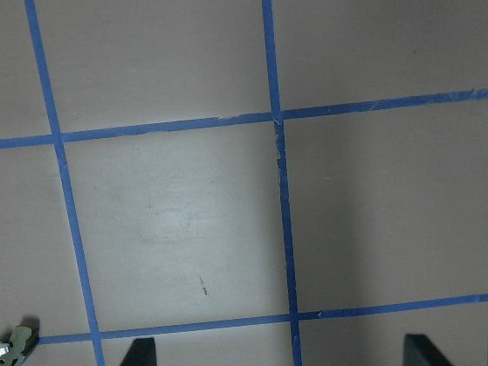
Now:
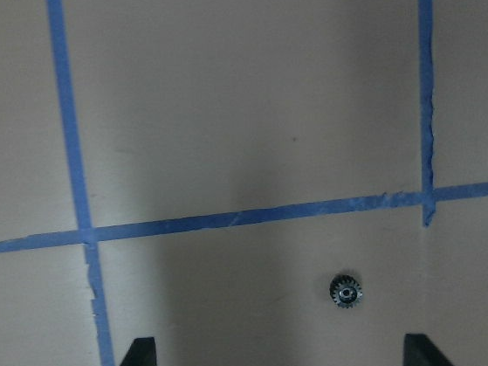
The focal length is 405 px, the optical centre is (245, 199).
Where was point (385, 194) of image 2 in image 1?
[473, 90]
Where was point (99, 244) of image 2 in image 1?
[285, 121]
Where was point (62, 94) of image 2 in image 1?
[268, 21]
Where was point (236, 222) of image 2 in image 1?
[373, 108]
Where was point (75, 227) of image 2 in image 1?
[269, 110]
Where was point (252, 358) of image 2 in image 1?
[377, 201]
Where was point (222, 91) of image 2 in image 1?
[371, 19]
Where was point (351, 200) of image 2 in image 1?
[450, 94]
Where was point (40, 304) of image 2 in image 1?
[244, 161]
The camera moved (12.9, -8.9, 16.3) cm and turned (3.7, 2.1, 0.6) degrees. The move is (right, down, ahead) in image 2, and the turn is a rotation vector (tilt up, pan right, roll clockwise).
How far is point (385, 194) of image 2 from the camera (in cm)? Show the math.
Same point in image 1: (473, 90)
Lens distortion: small
Corrected for the turn = (473, 90) rotated by (-3.7, -2.1, -0.6) degrees = (450, 117)
Disparity in y = 117 − 194 = -77 px
Pixels from centre = 117 − 199 = -82 px
Depth = (focal length × move down − pixels from centre × move ahead) / disparity = (405 × (-8.9) − (-82) × 16.3) / (-77) = (-3604.5 − (-1336.6)) / (-77) = -2267.9 / (-77) = 29.5 cm
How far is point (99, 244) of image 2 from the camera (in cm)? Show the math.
Same point in image 1: (285, 121)
Lens distortion: small
Corrected for the turn = (285, 121) rotated by (-3.7, -2.1, -0.6) degrees = (269, 148)
Disparity in x = 269 − 99 = 170 px
Pixels from centre = 269 − 245 = 24 px
Depth = (focal length × move right − pixels from centre × move ahead) / disparity = (405 × 12.9 − 24 × 16.3) / 170 = (5224.5 − 391.2) / 170 = 4833.3 / 170 = 28.4 cm
